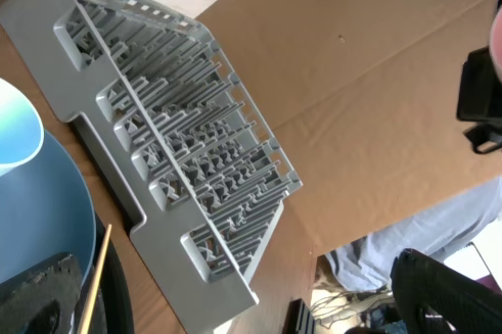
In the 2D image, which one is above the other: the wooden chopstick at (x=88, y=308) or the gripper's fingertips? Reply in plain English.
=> In the 2D image, the gripper's fingertips are above the wooden chopstick at (x=88, y=308).
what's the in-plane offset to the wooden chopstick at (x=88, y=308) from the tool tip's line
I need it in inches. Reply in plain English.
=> I'd say 5.1 inches to the left and 7.0 inches down.
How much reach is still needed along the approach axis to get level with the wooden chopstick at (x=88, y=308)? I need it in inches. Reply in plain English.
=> Around 4.9 inches forward.
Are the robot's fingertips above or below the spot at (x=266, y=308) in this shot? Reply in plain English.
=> The robot's fingertips appear above the spot at (x=266, y=308) in the shot.
